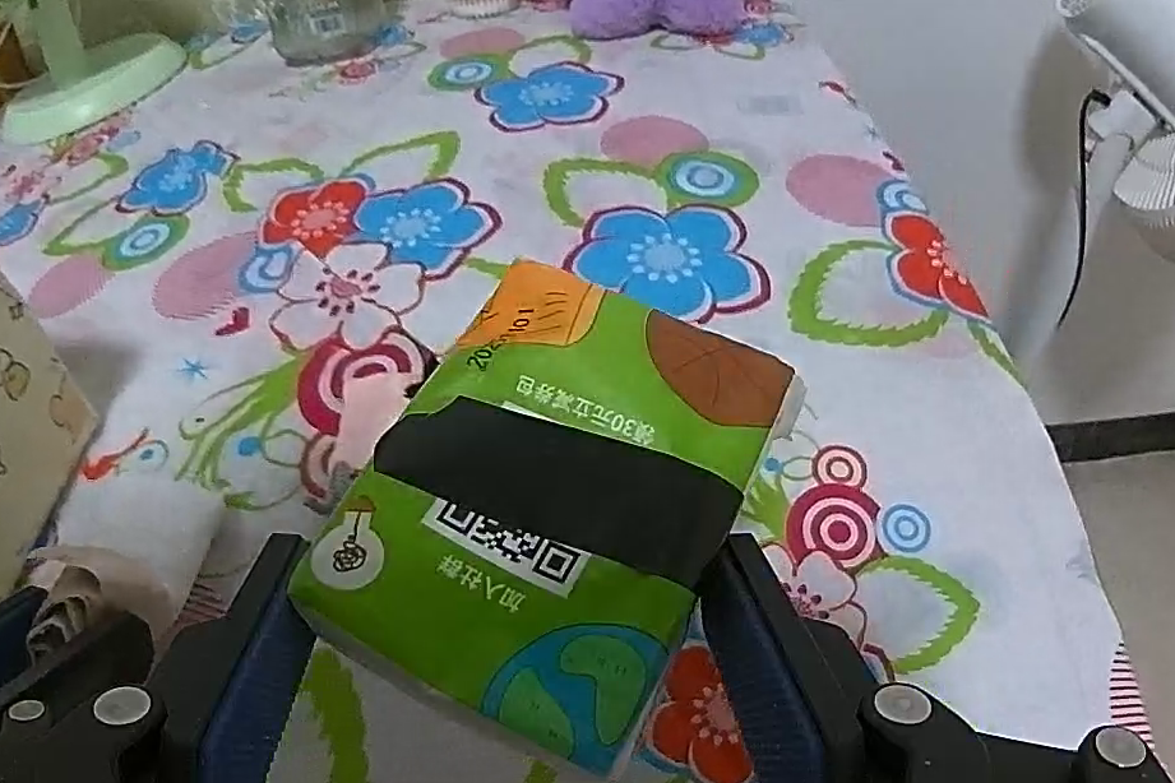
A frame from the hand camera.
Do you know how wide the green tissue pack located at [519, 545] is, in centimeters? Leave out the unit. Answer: 5.0
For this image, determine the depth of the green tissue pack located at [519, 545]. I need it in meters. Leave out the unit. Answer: 0.105
